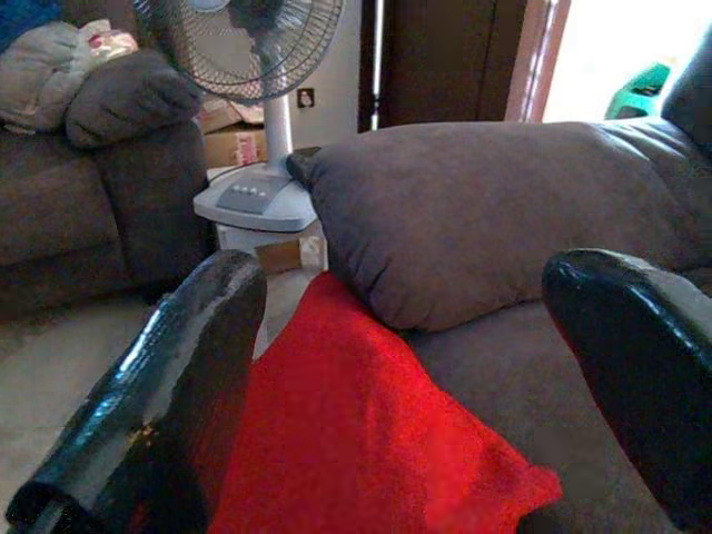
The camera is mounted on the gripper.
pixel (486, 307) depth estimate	441 mm.
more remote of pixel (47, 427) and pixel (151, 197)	Pixel (151, 197).
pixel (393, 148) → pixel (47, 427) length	819 mm.
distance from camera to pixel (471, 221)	435 mm.
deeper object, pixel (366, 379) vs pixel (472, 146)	Pixel (472, 146).
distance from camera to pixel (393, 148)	481 mm.
